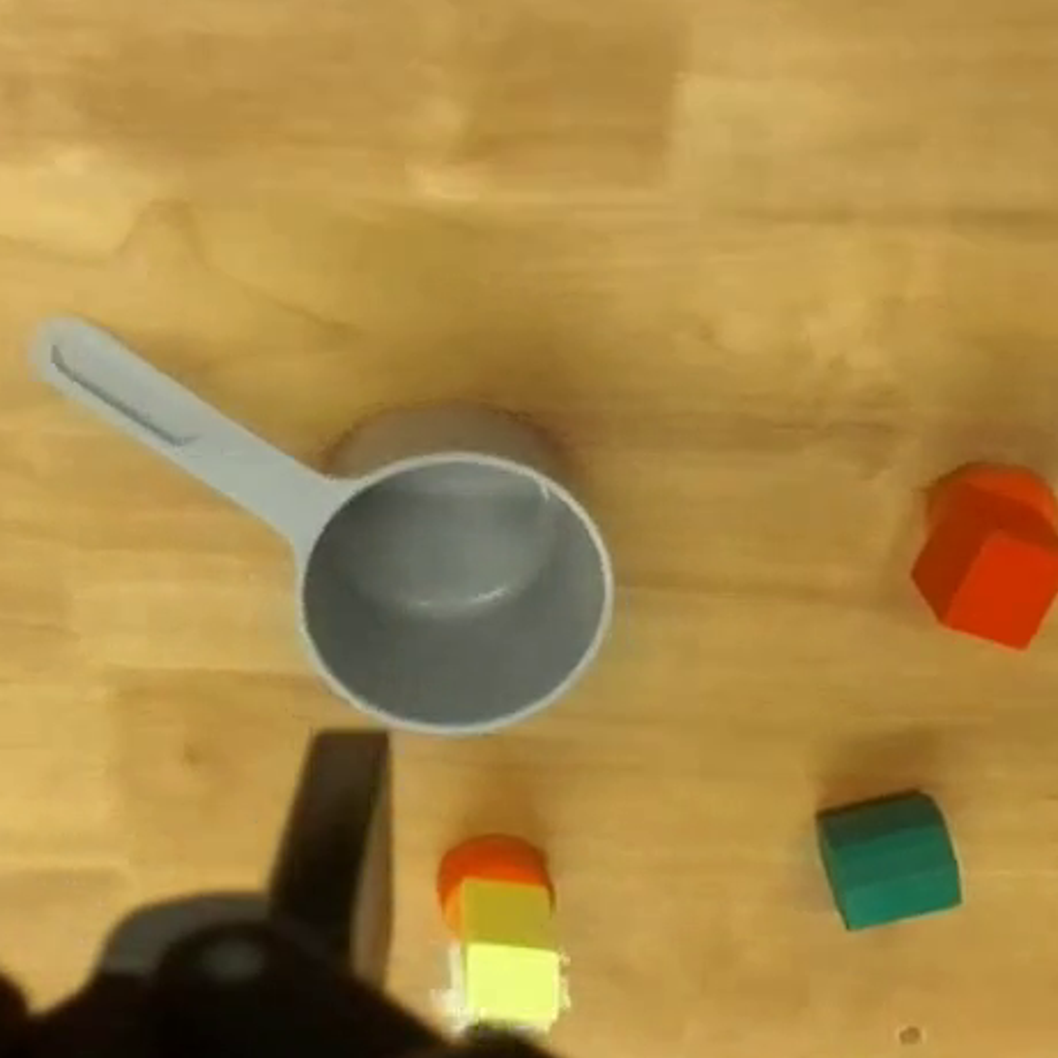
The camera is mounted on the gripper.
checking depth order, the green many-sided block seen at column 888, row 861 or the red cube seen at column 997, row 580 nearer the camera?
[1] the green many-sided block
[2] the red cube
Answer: [2] the red cube
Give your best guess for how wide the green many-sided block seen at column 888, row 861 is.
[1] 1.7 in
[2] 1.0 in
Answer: [1] 1.7 in
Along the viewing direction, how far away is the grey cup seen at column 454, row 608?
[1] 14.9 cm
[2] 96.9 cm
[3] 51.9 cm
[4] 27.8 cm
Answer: [3] 51.9 cm
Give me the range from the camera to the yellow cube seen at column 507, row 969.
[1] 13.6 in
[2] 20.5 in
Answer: [2] 20.5 in
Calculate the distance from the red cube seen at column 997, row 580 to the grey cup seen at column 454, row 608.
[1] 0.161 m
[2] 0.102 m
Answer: [1] 0.161 m
